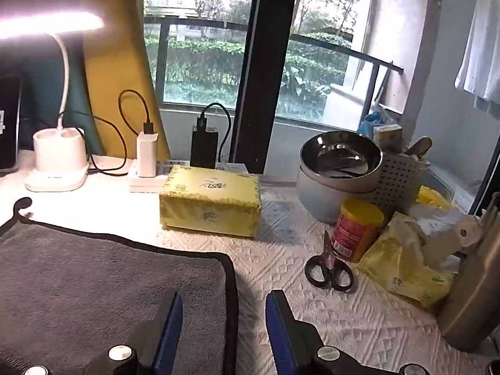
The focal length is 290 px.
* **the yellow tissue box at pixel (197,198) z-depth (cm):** 33.8
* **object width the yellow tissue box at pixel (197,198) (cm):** 11.9
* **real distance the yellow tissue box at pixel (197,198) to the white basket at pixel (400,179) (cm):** 31.3
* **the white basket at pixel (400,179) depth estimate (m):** 0.393
